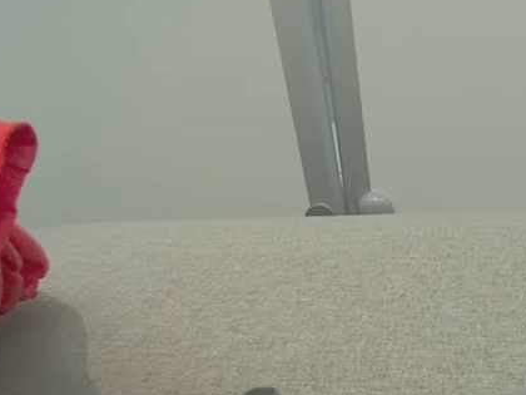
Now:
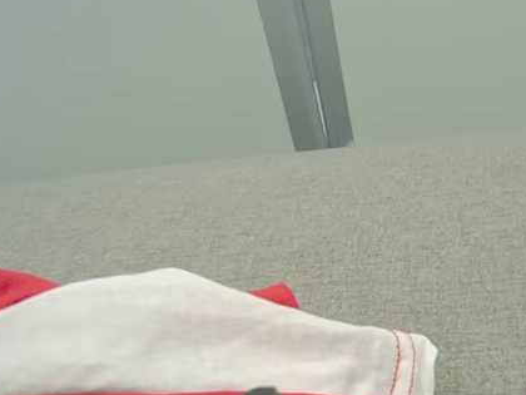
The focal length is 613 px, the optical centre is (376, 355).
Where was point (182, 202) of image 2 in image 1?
[165, 278]
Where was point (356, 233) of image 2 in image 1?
[360, 342]
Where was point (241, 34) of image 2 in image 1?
[255, 74]
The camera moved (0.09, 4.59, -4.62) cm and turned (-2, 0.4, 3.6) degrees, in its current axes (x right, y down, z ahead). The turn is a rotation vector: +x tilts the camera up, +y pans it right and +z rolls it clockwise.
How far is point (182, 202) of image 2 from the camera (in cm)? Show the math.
Same point in image 1: (165, 278)
Lens distortion: small
With the camera's turn undone = (165, 278) rotated by (2, -0.4, -3.6) degrees = (154, 270)
Disparity in y = 270 - 202 = 68 px
Pixels from centre = 270 - 355 = -85 px
Depth = (focal length * move down - pixels from centre * move ahead) / disparity = (613 * 4.59 - (-85) * (-4.62)) / 68 = (2813.67 - 392.7) / 68 = 2420.97 / 68 = 35.6 cm
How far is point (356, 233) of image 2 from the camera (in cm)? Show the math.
Same point in image 1: (360, 342)
Lens distortion: small
With the camera's turn undone = (360, 342) rotated by (2, -0.4, -3.6) degrees = (354, 322)
Disparity in y = 322 - 233 = 89 px
Pixels from centre = 322 - 355 = -33 px
Depth = (focal length * move down - pixels from centre * move ahead) / disparity = (613 * 4.59 - (-33) * (-4.62)) / 89 = (2813.67 - 152.46) / 89 = 2661.21 / 89 = 29.9 cm
